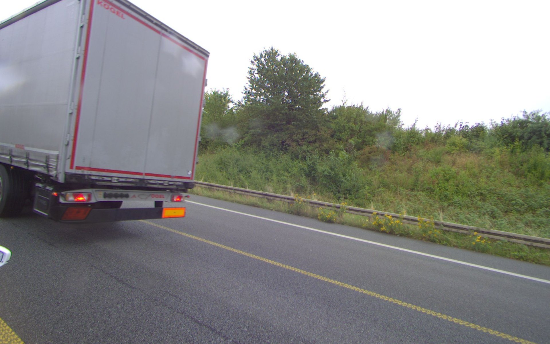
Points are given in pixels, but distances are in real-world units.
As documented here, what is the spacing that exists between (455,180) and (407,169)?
11.2 ft

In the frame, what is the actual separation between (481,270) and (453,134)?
16094 mm

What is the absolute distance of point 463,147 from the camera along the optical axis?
60.6 ft

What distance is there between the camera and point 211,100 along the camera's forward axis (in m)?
6.13

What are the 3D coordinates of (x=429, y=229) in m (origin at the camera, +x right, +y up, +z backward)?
(5.51, -1.73, -10.18)

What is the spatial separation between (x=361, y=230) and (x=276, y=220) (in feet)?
10.8

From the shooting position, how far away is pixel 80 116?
4069 mm

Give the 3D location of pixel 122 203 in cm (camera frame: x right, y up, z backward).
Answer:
(-259, -38, -477)

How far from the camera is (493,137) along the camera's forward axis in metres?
18.2

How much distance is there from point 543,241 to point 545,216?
406cm

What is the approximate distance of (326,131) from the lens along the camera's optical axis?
2211cm

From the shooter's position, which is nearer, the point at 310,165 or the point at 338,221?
the point at 338,221

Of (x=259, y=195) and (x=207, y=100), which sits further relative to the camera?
(x=259, y=195)

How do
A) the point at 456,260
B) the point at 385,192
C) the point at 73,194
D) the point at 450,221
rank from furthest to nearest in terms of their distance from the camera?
the point at 385,192 → the point at 450,221 → the point at 456,260 → the point at 73,194

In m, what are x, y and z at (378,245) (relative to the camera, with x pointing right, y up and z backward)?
(2.99, -1.84, -8.26)

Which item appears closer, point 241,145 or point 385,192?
point 385,192

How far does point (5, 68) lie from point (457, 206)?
16959 mm

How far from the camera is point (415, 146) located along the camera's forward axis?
1919 centimetres

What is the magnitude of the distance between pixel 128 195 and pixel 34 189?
9.09ft

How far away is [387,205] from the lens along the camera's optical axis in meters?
15.6

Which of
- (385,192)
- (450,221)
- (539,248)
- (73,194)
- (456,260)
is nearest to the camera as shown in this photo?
(73,194)

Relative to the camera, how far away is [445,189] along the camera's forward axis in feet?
49.1

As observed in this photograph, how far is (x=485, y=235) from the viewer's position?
996 centimetres
